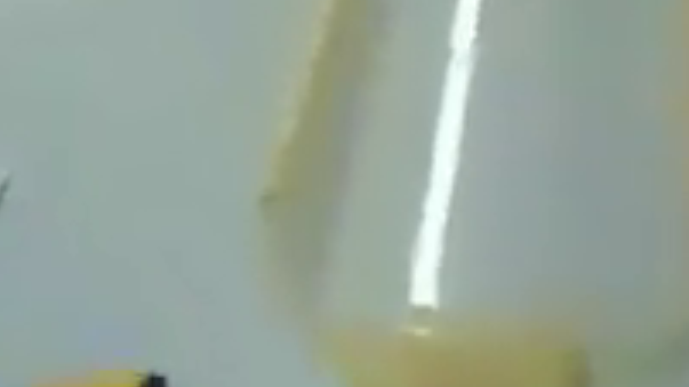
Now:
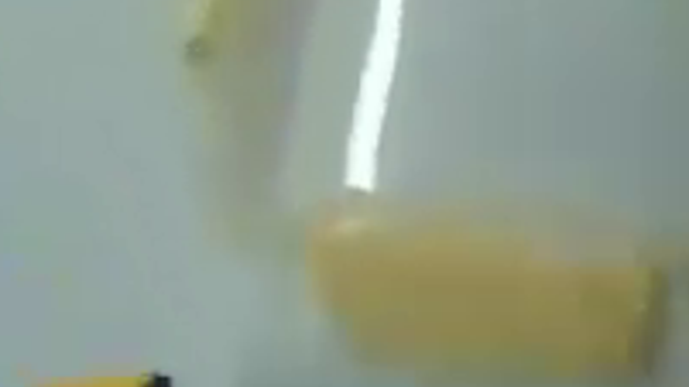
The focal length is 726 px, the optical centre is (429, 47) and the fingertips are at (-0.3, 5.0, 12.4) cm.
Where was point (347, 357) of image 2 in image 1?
out of view
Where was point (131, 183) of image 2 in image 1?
[217, 304]
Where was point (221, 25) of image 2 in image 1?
[287, 184]
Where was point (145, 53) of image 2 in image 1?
[223, 201]
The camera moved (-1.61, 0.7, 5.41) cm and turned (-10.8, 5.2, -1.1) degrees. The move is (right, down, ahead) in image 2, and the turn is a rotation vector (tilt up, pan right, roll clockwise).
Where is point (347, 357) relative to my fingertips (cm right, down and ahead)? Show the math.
In image 1: out of view, so can't triangulate
Depth by eye ≈ 13.9 cm
Right of the camera ≈ -1.7 cm
Down from the camera ≈ 6.4 cm
From the fingertips = (right, down, depth) - fingertips = (-1.7, 6.4, 13.9) - (-0.3, 5.0, 12.4) = (-1.4, 1.4, 1.5) cm
Between the fingers? maybe
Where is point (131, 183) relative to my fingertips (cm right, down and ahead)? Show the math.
In image 1: (217, 304)
Lens distortion: too large to triangulate
Depth by eye ≈ 16.6 cm
Right of the camera ≈ -7.3 cm
Down from the camera ≈ 3.3 cm
From the fingertips = (right, down, depth) - fingertips = (-7.3, 3.3, 16.6) - (-0.3, 5.0, 12.4) = (-7.0, -1.7, 4.2) cm
Between the fingers? no
